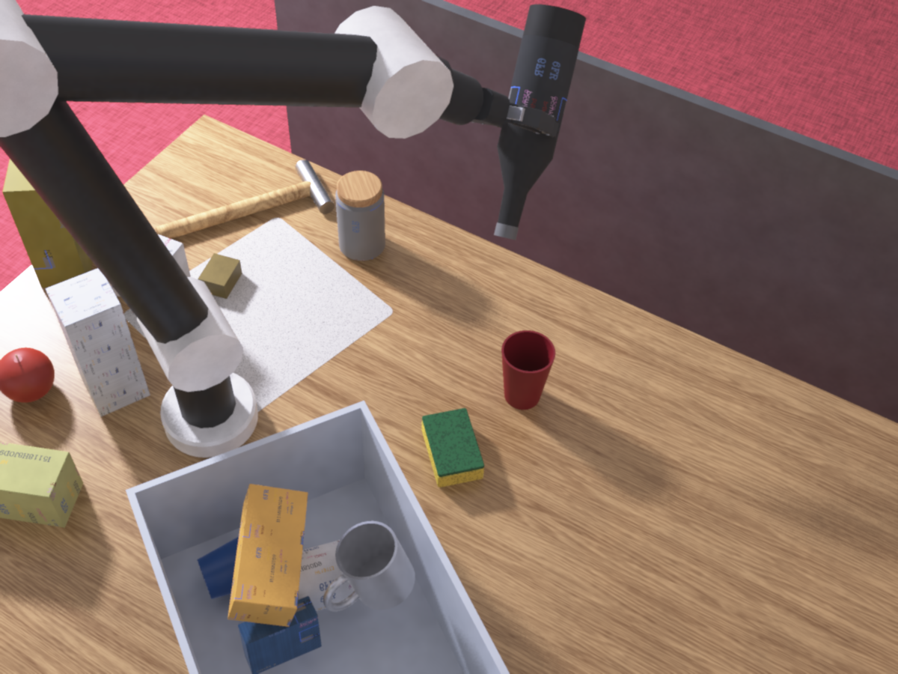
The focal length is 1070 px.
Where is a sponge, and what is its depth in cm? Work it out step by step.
Pixel: (452, 447)
Opposite edges: (442, 411), (462, 482)
Size in the image = √((462 − 442)² + (482 − 411)²) = 74 px
Physical size ≈ 10.4 cm
Depth = focal length × physical size / size in the image = 1070 × 10.4 / 74 = 150.4 cm
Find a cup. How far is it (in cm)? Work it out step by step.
Pixel: (527, 358)
Opposite edges: (528, 330), (528, 409)
Size in the image = 409 − 330 = 79 px
Physical size ≈ 11.4 cm
Depth = focal length × physical size / size in the image = 1070 × 11.4 / 79 = 154.4 cm
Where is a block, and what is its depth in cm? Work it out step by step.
Pixel: (221, 275)
Opposite edges: (205, 265), (235, 283)
Size in the image = √((235 − 205)² + (283 − 265)²) = 35 px
Physical size ≈ 5.4 cm
Depth = focal length × physical size / size in the image = 1070 × 5.4 / 35 = 165.1 cm
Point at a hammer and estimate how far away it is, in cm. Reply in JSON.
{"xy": [255, 204], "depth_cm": 174.4}
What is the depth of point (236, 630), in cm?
131.4
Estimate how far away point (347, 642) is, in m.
1.308
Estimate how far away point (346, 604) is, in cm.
122.0
